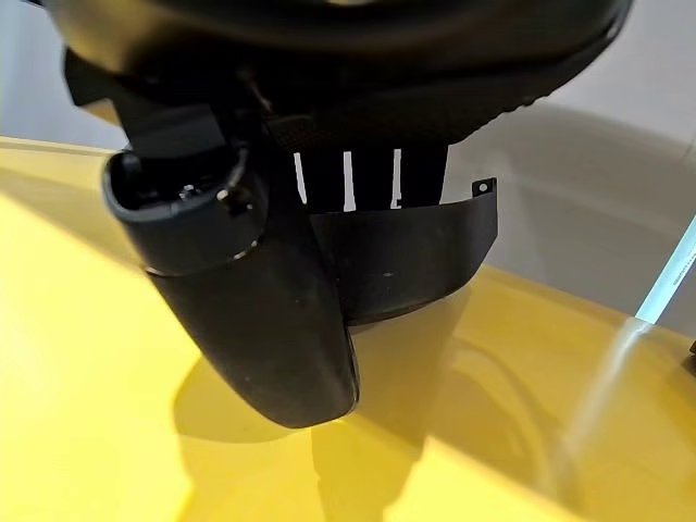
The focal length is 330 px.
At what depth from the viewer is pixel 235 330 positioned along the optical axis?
0.204ft

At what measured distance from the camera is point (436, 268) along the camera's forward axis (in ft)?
0.30

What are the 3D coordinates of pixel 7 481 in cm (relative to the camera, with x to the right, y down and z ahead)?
(-9.4, 5.8, 8.7)

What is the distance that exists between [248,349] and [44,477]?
82mm

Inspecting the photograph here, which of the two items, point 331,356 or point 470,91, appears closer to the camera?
point 470,91

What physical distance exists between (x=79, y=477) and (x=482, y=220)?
0.14 metres

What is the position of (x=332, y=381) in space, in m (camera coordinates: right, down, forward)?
(-0.003, 0.025, 0.076)

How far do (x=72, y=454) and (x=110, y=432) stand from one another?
1.0cm

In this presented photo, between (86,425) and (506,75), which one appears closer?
(506,75)

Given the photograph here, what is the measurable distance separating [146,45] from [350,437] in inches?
4.69

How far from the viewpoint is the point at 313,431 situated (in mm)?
116

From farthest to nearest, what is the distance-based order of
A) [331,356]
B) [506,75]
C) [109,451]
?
[109,451]
[331,356]
[506,75]

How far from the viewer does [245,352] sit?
0.07 m

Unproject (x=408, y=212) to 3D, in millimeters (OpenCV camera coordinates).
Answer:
(17, -16, 90)

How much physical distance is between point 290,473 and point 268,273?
79 mm

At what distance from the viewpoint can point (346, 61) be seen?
0.04 meters

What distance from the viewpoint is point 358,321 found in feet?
0.28

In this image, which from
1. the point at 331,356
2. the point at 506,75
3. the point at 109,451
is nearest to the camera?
the point at 506,75

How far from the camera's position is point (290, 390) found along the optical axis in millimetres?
74

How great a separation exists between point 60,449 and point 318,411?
83 millimetres

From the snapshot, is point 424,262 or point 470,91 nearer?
point 470,91

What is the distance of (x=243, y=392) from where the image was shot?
7.4 cm

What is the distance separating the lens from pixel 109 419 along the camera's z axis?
108 millimetres
